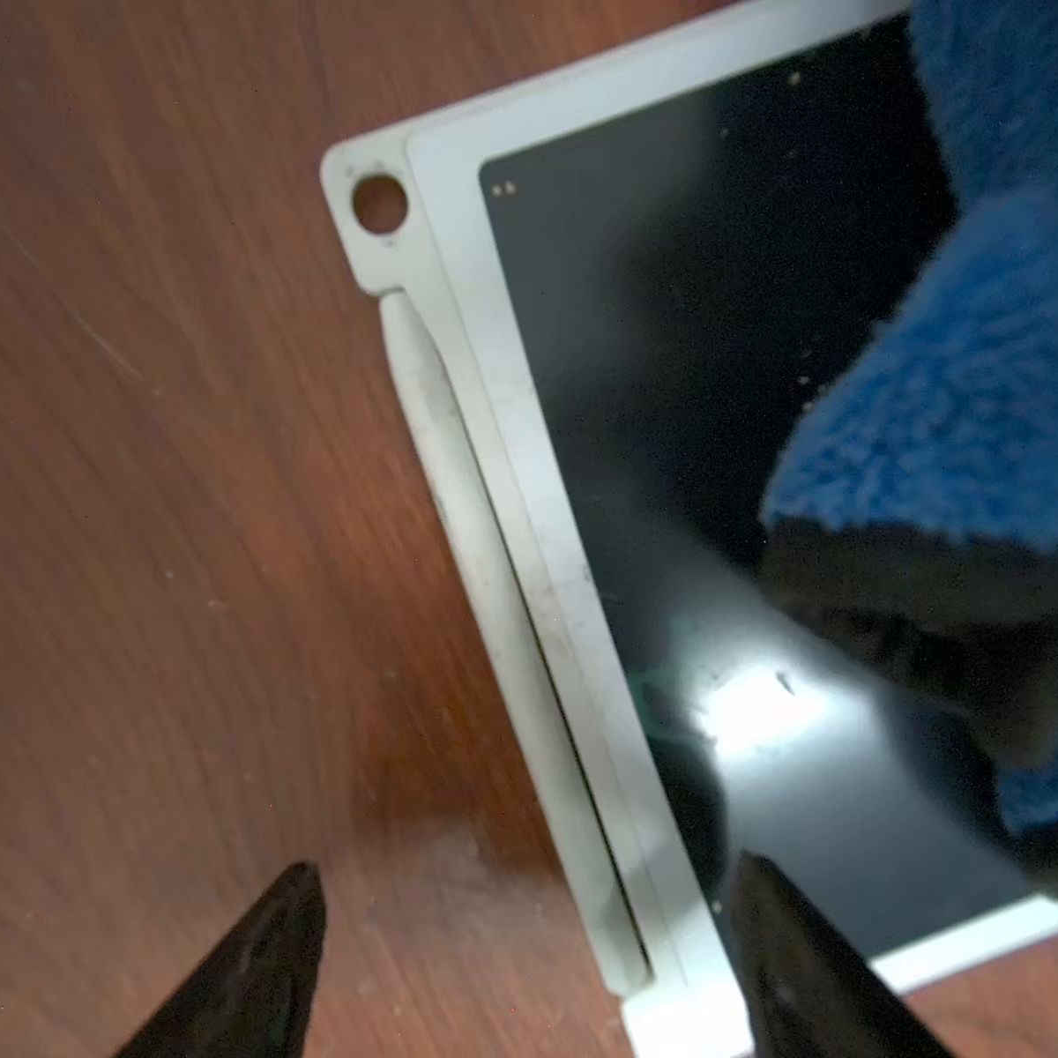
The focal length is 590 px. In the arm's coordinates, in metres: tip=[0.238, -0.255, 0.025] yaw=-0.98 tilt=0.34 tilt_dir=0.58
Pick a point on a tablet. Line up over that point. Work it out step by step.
Tablet: at (679, 214)
Going straight down, the gripper lands at: (533, 835)
Error right in the picture: about 0.022 m
Error up in the picture: about 0.098 m
Picture right, in the arm's axes = (cos(yaw), sin(yaw)) = (cos(-0.98), sin(-0.98)) = (0.557, -0.830)
Picture up, in the arm's axes = (-sin(yaw), cos(yaw)) = (0.830, 0.557)
Move = error right * picture right + error up * picture up = 0.022 * (0.557, -0.830) + 0.098 * (0.830, 0.557) = (0.094, 0.036) m
Target = tip + move = (0.238, -0.255) + (0.094, 0.036) = (0.332, -0.219) m
Distance to move = sqrt(0.094^2 + 0.036^2) = 0.101 m
Lined up before the move (within 0.02 m)? 0.101 >= 0.02, so no
